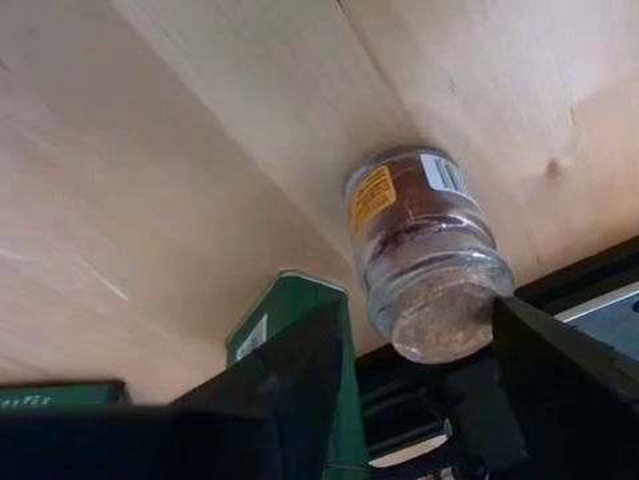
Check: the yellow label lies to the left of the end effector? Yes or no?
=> yes
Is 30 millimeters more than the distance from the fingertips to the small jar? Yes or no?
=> yes
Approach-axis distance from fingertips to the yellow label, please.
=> approximately 27 millimeters
